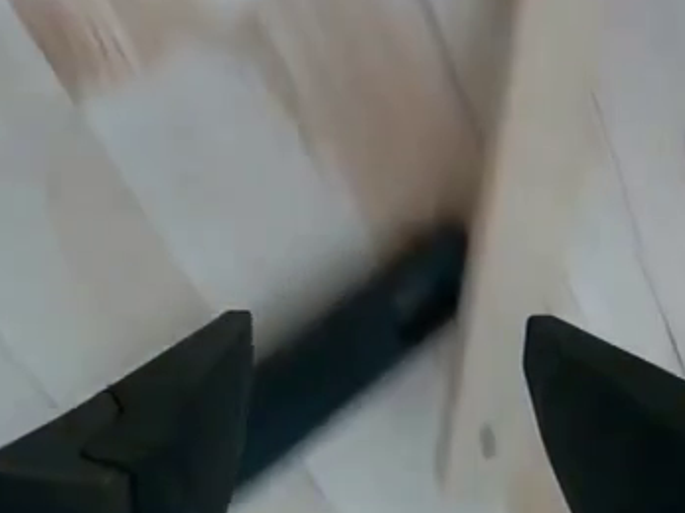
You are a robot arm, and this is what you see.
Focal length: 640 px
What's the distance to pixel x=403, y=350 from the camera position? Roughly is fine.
Approx. 6 in
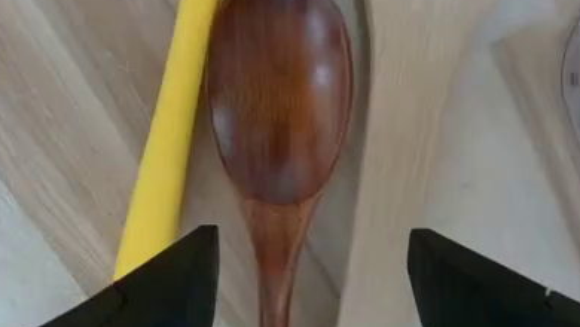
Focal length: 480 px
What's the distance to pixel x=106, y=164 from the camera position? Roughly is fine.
Approx. 6 in
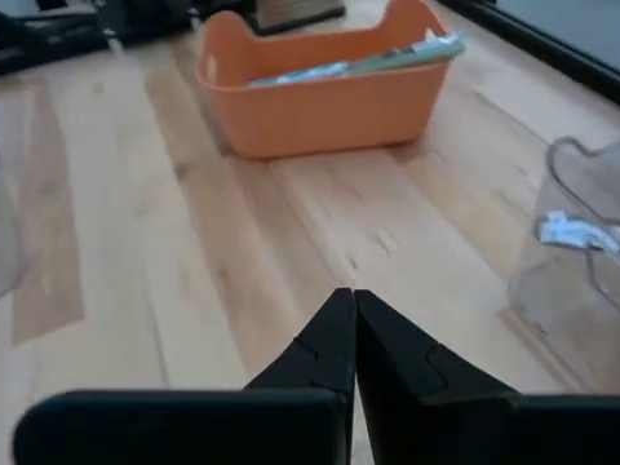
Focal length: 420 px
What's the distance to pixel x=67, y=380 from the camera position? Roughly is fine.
Approx. 10 in
